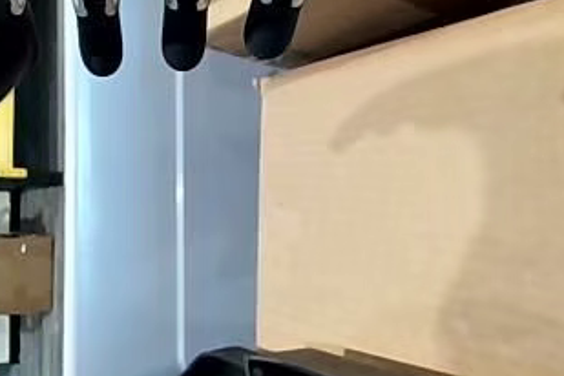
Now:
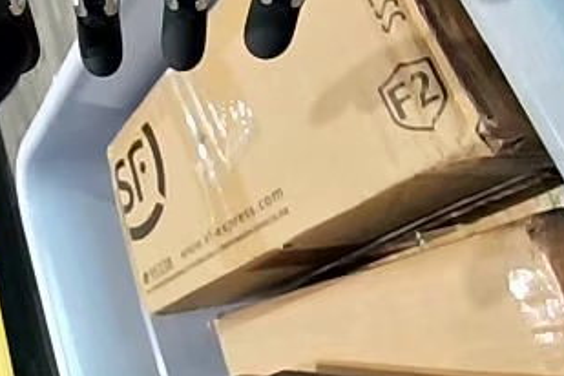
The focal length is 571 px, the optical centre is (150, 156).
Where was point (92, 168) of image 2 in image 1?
out of view
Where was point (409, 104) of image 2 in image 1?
out of view
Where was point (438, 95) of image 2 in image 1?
out of view
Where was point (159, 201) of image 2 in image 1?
out of view
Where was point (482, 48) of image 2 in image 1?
out of view
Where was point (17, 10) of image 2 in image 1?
on the gripper
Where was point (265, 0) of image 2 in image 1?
on the gripper
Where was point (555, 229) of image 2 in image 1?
out of view
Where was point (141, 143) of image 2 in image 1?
out of view
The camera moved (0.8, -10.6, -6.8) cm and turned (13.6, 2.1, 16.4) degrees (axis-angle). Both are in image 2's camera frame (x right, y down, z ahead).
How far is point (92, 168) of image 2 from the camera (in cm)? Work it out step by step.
Match in image 1: out of view, so can't triangulate
Depth ≈ 47.6 cm
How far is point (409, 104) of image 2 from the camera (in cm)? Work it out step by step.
Match in image 1: out of view, so can't triangulate
Depth ≈ 23.4 cm
